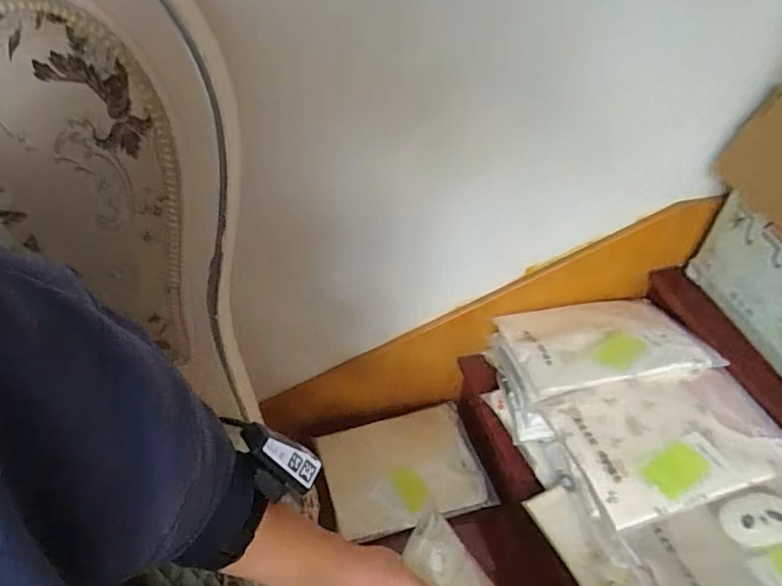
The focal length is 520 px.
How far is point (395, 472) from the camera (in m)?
0.91
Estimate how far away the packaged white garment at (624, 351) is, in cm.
76.0
